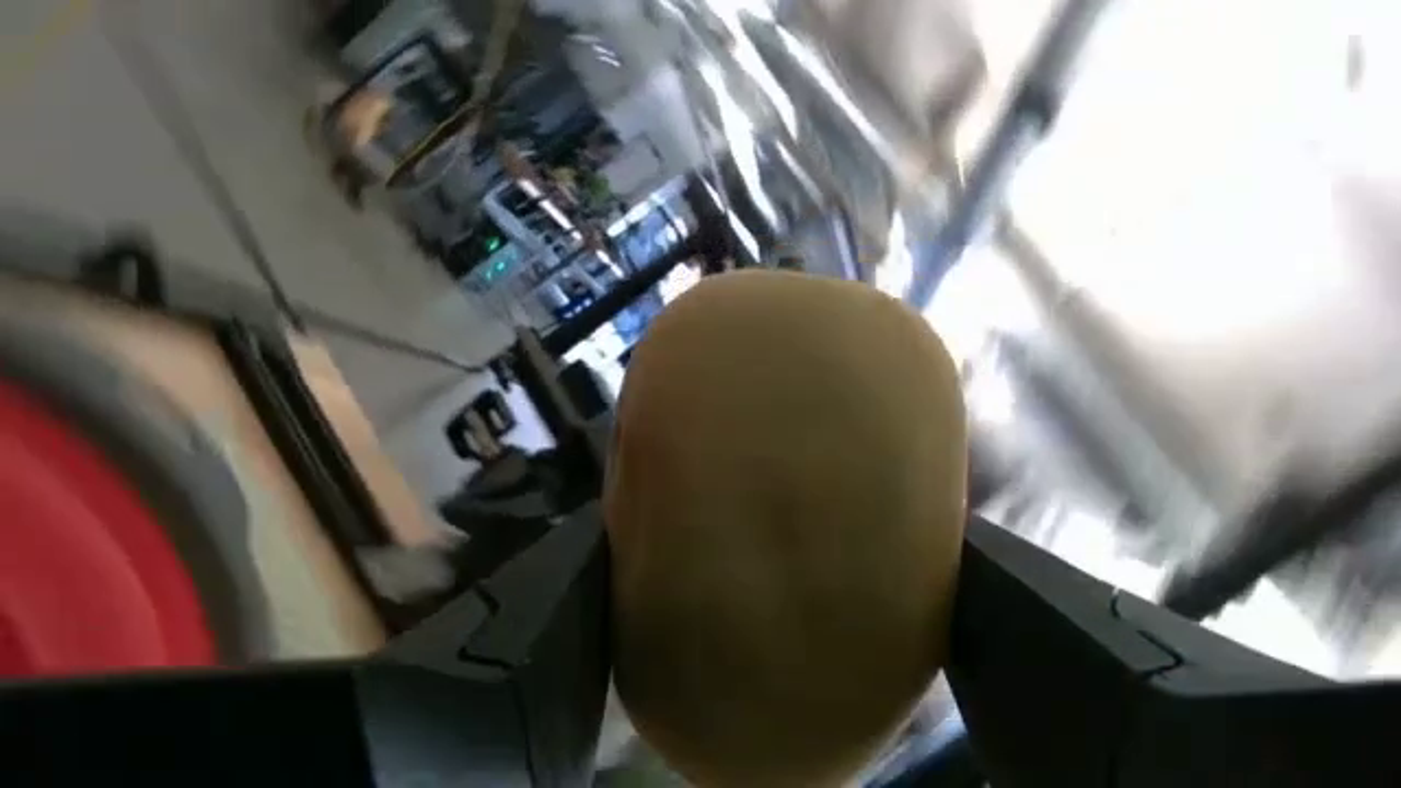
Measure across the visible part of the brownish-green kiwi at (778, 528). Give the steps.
Real size ≈ 4.5 cm
Edges: (607, 528), (964, 528)
Size in pixels = 964 - 607 = 357 px
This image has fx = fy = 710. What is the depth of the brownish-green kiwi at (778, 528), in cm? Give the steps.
Depth = focal length * real size / size in pixels = 710 * 4.5 / 357 = 8.9 cm
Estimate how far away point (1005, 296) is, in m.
3.30
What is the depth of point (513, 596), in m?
0.07
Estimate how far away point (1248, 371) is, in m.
2.69
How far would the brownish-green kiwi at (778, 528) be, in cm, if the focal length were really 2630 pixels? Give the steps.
Depth = focal length * real size / size in pixels = 2630 * 4.5 / 357 = 33.2 cm
